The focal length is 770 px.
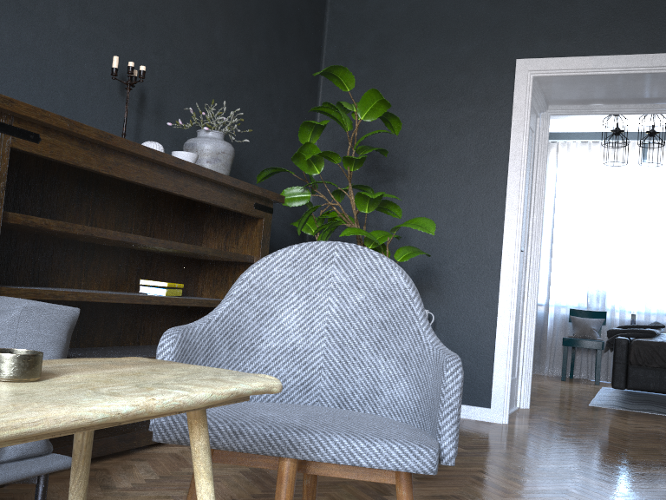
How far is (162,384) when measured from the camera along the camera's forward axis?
91 centimetres

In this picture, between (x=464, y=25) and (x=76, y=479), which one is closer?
(x=76, y=479)

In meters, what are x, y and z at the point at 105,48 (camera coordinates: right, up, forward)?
(-0.98, 0.87, 3.32)

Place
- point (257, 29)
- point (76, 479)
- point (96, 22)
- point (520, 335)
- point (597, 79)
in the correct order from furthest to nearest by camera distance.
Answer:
point (520, 335) > point (597, 79) > point (257, 29) > point (96, 22) > point (76, 479)

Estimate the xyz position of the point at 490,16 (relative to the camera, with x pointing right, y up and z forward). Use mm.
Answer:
(1022, 1513, 5001)

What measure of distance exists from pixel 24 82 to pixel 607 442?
3518 millimetres

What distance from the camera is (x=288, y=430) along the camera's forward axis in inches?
59.2

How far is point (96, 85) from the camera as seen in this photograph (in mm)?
3277

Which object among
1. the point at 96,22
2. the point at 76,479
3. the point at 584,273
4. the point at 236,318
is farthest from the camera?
the point at 584,273

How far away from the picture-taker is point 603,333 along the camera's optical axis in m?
8.82

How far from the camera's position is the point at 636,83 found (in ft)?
16.4

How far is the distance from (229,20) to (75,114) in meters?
1.38

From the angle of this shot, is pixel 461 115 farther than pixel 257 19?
Yes

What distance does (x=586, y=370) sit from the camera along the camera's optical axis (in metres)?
8.88

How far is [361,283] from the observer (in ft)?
6.17

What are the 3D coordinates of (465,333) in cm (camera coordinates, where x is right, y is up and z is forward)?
(84, -53, 487)

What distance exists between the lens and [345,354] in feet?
6.09

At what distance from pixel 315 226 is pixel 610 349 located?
3571mm

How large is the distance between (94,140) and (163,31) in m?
1.28

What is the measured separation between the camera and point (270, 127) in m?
4.78

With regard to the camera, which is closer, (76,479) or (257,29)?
(76,479)

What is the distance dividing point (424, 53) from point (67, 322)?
12.4 feet

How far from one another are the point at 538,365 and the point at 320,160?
5948 mm
